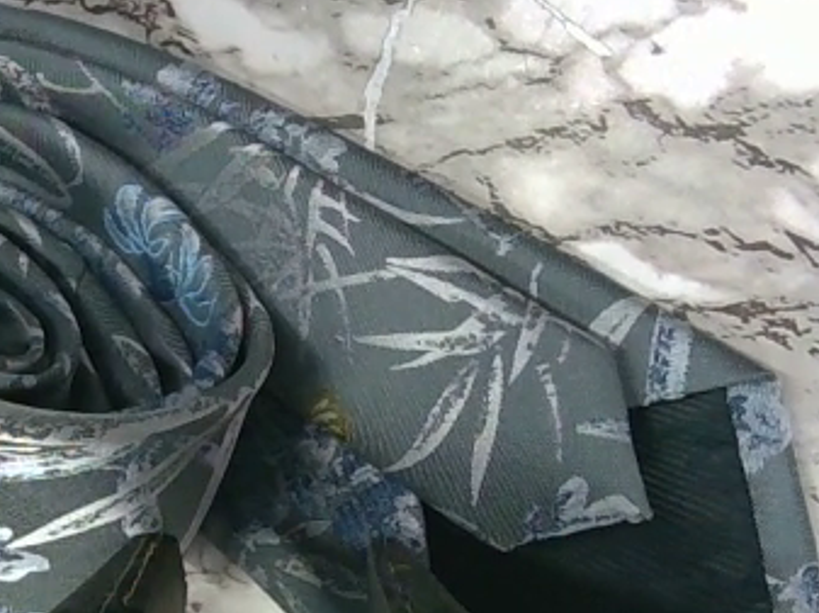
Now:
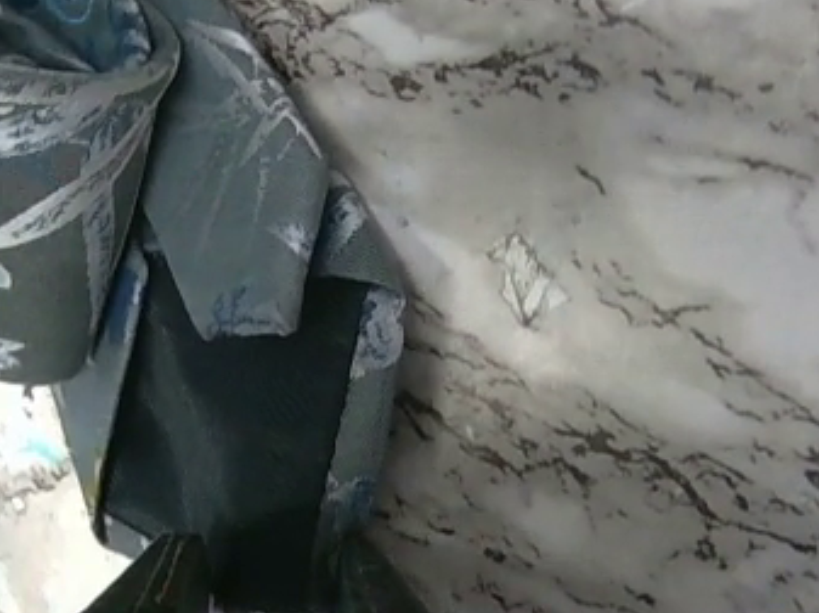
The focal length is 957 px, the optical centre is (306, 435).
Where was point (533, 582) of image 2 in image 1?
out of view
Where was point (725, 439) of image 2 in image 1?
out of view
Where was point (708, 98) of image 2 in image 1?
out of view
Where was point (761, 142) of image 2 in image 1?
out of view
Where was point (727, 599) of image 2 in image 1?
out of view
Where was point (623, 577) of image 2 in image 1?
out of view
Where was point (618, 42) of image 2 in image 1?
out of view
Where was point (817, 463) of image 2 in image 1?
out of view
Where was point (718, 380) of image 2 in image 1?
out of view
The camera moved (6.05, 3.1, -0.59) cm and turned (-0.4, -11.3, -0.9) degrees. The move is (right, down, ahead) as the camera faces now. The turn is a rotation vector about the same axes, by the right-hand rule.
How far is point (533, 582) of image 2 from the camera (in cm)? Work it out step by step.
Same point in image 1: out of view, so can't triangulate
Depth by eye ≈ 13.4 cm
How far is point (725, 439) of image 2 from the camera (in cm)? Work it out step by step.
Same point in image 1: out of view, so can't triangulate
Depth by eye ≈ 11.4 cm
